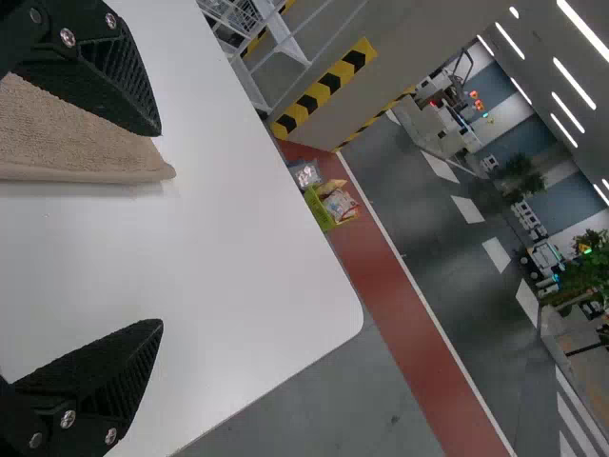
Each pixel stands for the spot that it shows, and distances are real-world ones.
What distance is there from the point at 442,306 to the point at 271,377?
3.097 m

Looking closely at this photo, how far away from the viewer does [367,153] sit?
3.887 m

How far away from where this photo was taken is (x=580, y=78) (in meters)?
6.418

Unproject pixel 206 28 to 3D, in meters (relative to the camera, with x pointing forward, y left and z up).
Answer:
(0.534, 0.147, 0.285)

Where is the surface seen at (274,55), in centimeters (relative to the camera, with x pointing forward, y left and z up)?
(234.5, 21.5, 107.4)

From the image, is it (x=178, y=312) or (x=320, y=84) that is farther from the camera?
(x=320, y=84)

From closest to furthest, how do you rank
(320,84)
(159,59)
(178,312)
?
(178,312)
(159,59)
(320,84)

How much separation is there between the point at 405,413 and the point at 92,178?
1.986 metres

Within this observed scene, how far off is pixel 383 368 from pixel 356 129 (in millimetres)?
1780

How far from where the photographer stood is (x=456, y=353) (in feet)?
9.149

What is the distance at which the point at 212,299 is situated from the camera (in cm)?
27.7

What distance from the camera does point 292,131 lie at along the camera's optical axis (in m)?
2.473

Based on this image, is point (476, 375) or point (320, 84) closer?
point (320, 84)

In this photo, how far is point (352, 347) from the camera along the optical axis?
1830mm

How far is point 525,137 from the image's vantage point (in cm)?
931.2

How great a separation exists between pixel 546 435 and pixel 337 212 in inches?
122.19

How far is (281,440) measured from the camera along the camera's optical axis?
48.29 inches

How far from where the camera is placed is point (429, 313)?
2.803m

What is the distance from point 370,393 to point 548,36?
724.7 cm

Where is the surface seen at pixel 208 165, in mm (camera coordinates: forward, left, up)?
(366, 98, 60)

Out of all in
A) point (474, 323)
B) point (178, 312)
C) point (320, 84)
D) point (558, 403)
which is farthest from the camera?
point (558, 403)

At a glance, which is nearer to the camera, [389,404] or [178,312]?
[178,312]

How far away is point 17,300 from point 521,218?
39.067 feet
